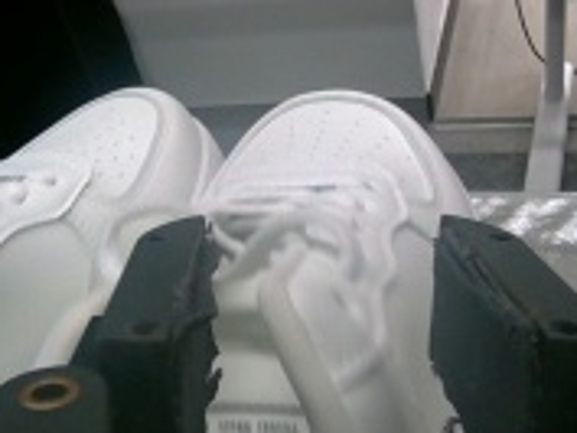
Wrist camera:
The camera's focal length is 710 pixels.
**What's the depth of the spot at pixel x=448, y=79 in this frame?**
Approximately 1.9 m.

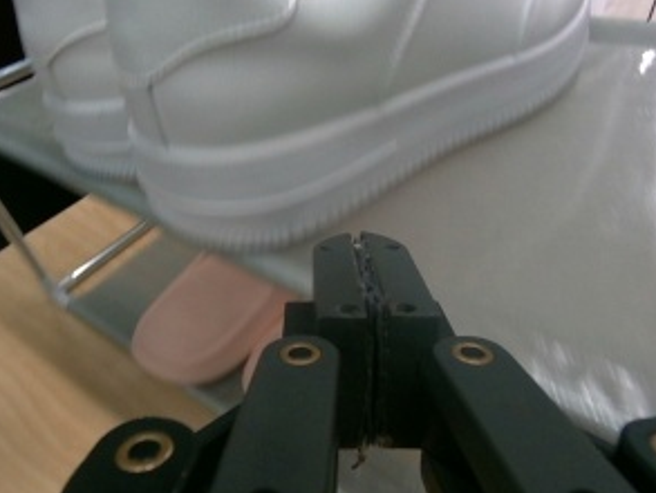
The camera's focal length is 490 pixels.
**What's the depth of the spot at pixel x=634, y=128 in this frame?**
Approximately 0.2 m.

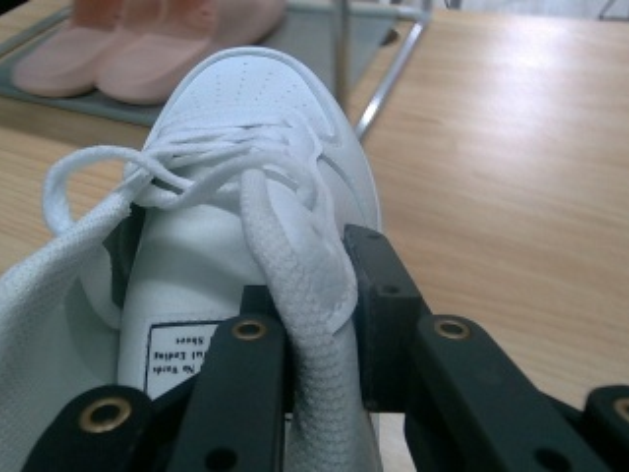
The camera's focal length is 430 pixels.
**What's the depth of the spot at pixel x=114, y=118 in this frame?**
Approximately 0.4 m.

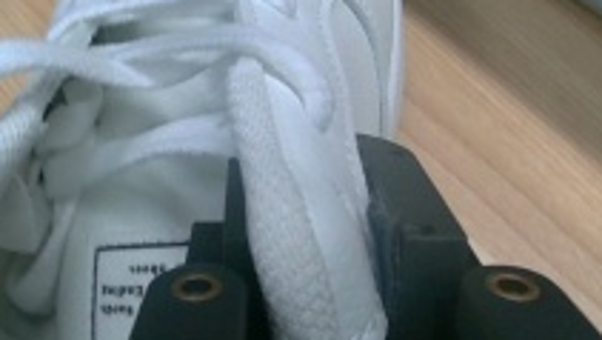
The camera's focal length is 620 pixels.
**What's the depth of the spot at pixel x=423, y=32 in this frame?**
Approximately 0.2 m.

